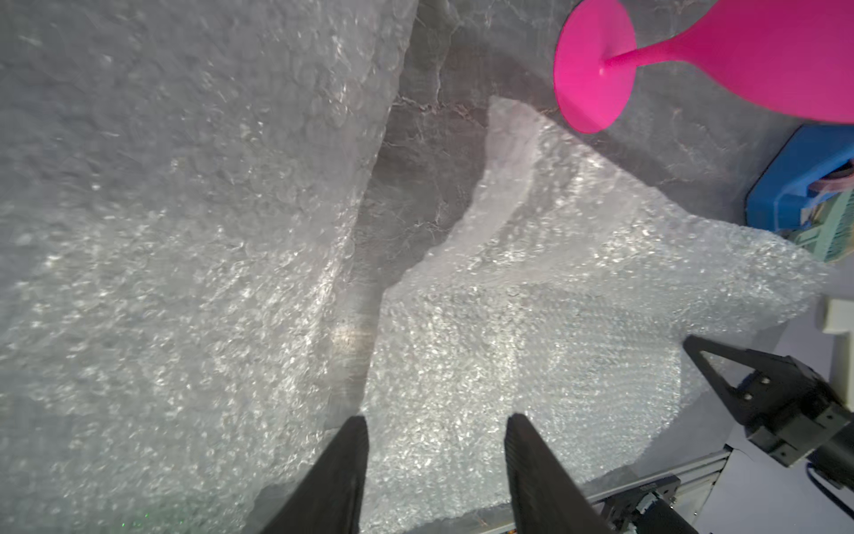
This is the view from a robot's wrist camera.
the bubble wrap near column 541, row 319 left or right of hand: right
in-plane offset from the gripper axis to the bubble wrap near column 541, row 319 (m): right by 0.09 and down by 0.06
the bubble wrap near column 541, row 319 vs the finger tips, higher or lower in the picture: higher
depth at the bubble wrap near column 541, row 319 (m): 0.24
